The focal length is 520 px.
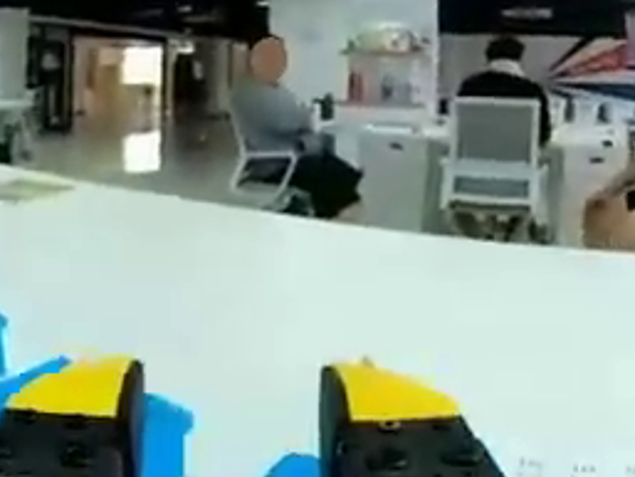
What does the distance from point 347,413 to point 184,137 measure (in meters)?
4.311

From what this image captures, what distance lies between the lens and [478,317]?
0.591 m

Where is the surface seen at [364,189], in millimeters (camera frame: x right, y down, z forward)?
(282, -289, 3124)

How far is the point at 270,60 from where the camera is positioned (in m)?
2.750

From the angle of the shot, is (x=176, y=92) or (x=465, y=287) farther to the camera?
(x=176, y=92)

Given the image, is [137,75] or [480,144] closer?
[480,144]

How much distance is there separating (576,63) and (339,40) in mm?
2139

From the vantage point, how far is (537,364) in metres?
0.477

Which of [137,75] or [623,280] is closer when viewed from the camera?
[623,280]

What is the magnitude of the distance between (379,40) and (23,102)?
3.114m

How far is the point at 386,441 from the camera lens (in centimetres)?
8.8

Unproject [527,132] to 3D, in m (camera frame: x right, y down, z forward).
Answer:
(0.993, -0.445, 2.277)

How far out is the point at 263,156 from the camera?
8.972 ft

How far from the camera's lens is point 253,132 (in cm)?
274.2

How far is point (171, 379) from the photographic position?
43.4cm

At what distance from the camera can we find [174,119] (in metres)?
4.168

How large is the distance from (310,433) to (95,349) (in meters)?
0.221

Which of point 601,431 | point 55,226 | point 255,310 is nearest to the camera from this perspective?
point 601,431

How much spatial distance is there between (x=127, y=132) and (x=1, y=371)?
4.138 metres

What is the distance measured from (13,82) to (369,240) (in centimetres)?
433.9

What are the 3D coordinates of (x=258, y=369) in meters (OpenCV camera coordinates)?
(-0.050, 0.121, 0.467)

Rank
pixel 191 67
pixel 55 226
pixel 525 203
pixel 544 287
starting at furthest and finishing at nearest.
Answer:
pixel 191 67
pixel 525 203
pixel 55 226
pixel 544 287

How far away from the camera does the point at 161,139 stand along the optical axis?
13.659 ft
